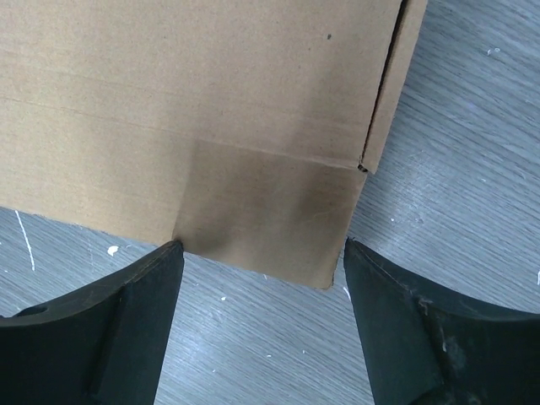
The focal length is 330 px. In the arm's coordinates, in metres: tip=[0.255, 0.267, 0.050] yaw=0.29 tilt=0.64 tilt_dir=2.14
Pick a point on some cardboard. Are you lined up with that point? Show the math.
Cardboard: at (205, 122)
Spot straight below the gripper: (260, 246)
Gap right in the image ≈ -0.016 m
Gap up in the image ≈ 0.054 m
Image right, in the arm's axes = (cos(yaw), sin(yaw)) = (cos(0.29), sin(0.29)) = (0.958, 0.286)
Image up, in the arm's axes = (-sin(yaw), cos(yaw)) = (-0.286, 0.958)
Move = gap right × image right + gap up × image up = -0.016 × (0.958, 0.286) + 0.054 × (-0.286, 0.958) = (-0.031, 0.047) m
Target = tip + move = (0.255, 0.267) + (-0.031, 0.047) = (0.224, 0.314) m
Length of the move = √((-0.031)² + 0.047²) = 0.056 m
Lined up (within 0.02 m)? 0.056 ≥ 0.02, so no
